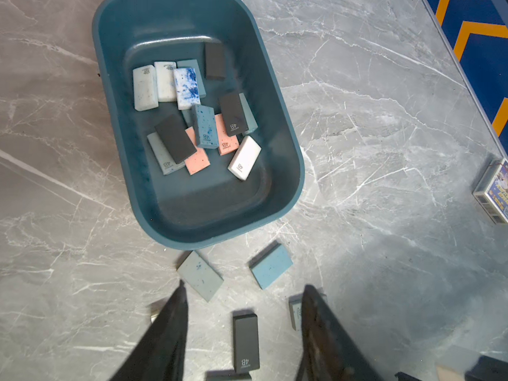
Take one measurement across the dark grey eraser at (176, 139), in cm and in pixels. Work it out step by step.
True size ≈ 4.5 cm
Opposite edges: (164, 119), (187, 157)
Apparent size = √((187 - 164)² + (157 - 119)²) = 44 px
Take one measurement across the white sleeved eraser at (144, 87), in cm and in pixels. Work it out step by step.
True size ≈ 4.7 cm
Opposite edges: (144, 66), (146, 109)
Apparent size = √((146 - 144)² + (109 - 66)²) = 43 px
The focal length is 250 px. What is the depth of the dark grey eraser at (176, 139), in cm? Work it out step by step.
Depth = focal length × true size / apparent size = 250 × 4.5 / 44 = 25.6 cm
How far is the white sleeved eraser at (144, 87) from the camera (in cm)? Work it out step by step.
Depth = focal length × true size / apparent size = 250 × 4.7 / 43 = 27.3 cm
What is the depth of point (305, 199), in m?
0.32
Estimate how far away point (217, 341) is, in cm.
25.3
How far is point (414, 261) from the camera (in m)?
0.34
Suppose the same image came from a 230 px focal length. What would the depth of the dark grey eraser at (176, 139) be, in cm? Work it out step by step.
Depth = focal length × true size / apparent size = 230 × 4.5 / 44 = 23.5 cm
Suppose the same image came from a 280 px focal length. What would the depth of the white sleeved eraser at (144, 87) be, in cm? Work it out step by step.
Depth = focal length × true size / apparent size = 280 × 4.7 / 43 = 30.6 cm
